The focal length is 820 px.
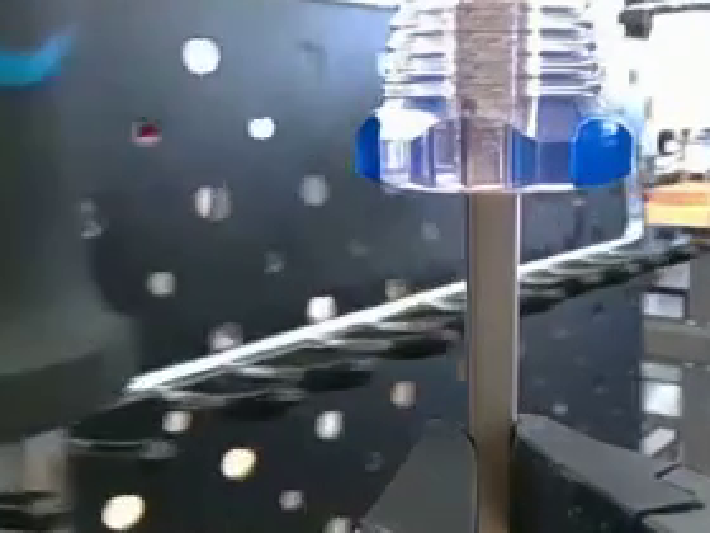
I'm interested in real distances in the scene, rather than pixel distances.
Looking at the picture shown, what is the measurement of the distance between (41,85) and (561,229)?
176mm

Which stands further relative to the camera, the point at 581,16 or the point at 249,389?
the point at 249,389

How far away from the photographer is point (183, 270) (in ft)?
0.472

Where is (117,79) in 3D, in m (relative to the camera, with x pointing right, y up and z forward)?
(-0.036, 0.028, 0.132)

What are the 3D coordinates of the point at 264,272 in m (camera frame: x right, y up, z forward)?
(-0.017, -0.001, 0.158)

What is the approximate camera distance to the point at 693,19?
1795 mm

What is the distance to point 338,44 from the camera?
0.560 ft

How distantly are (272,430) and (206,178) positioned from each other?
5.0cm

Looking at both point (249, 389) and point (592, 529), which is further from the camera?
point (249, 389)

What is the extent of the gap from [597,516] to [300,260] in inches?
4.00

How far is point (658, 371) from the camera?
2181mm

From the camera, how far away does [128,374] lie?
0.106 meters

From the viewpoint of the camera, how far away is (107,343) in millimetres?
102

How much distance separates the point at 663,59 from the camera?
5.999ft

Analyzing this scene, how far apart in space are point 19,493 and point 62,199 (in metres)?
0.036

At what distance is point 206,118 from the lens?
0.480ft

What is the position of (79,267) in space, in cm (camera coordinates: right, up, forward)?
(-3.3, 0.0, 10.3)

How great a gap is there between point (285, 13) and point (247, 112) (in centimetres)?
2.2

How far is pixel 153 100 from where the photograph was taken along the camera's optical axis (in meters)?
0.137

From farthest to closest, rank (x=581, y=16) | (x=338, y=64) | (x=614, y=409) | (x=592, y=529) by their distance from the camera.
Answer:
1. (x=614, y=409)
2. (x=338, y=64)
3. (x=581, y=16)
4. (x=592, y=529)

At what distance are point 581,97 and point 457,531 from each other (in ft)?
0.169

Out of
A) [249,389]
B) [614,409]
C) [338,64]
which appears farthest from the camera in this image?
[614,409]

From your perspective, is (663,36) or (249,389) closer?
(249,389)
